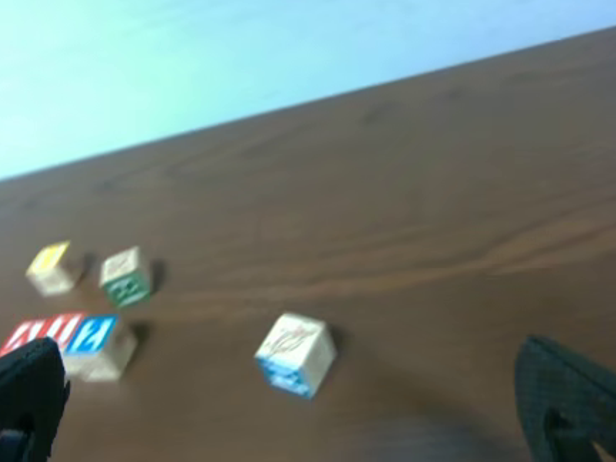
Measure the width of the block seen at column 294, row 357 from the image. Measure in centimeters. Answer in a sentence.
For the block seen at column 294, row 357, the width is 3.9 centimeters.
